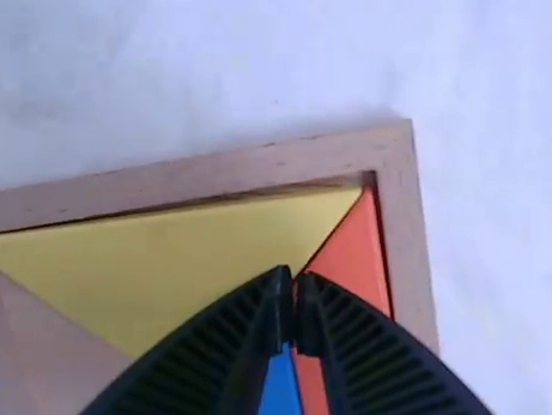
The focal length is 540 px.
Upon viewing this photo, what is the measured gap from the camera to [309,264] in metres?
0.129

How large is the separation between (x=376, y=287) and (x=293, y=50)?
0.059m

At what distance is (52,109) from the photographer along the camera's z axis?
0.133 meters

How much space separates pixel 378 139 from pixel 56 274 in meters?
0.083

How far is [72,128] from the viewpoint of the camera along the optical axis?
0.440ft

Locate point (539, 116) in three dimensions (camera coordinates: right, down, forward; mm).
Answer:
(61, -21, 122)

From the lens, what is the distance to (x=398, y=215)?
12.5 centimetres

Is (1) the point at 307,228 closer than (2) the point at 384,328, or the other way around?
(2) the point at 384,328

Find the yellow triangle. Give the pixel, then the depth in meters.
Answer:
(163,259), 0.131 meters

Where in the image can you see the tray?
(396, 148)

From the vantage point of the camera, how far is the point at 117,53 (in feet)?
0.423

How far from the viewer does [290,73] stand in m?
0.126

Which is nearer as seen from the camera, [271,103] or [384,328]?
[384,328]

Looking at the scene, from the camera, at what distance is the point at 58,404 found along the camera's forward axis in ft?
0.500

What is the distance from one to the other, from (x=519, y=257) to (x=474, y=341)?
2.5 cm

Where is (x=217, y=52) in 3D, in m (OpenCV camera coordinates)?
(-0.013, -0.036, 0.127)

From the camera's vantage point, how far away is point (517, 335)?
135 mm

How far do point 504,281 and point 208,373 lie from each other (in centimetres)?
7.9
